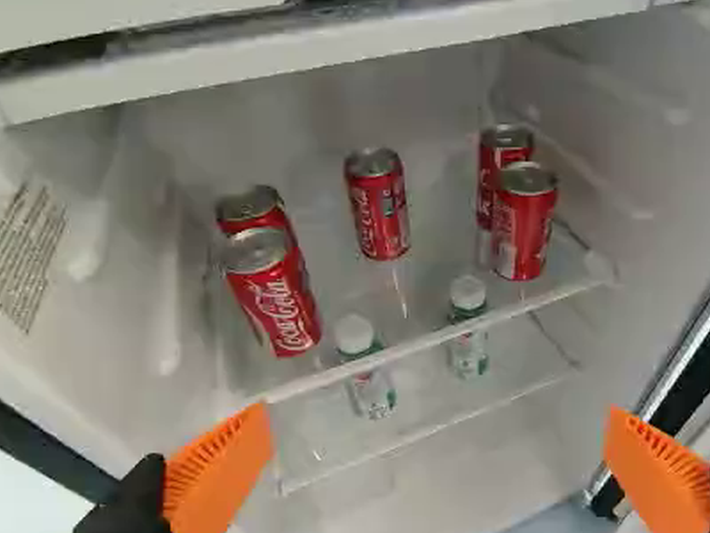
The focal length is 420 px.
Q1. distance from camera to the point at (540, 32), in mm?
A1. ~422 millimeters

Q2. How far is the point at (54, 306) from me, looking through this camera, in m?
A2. ~0.218 meters

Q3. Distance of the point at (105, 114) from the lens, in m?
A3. ~0.369 meters

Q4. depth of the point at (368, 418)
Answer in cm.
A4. ~51.2 centimeters

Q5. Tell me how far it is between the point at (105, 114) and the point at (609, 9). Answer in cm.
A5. ~35.3 centimeters

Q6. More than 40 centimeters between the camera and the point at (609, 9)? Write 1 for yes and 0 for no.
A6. 0

